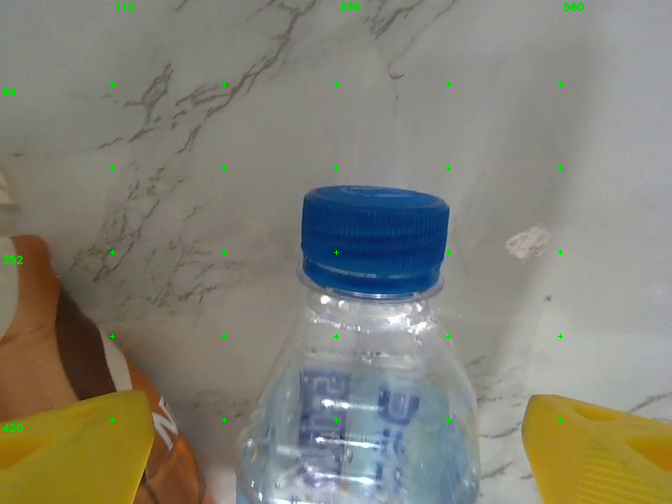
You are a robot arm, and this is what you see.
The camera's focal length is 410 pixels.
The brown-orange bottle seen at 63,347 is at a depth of 0.11 m.
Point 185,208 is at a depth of 0.12 m.
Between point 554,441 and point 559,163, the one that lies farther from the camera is point 559,163.
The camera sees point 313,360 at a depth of 0.12 m.
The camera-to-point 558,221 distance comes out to 0.12 m.
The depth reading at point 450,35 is 0.11 m.
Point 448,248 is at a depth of 0.12 m.
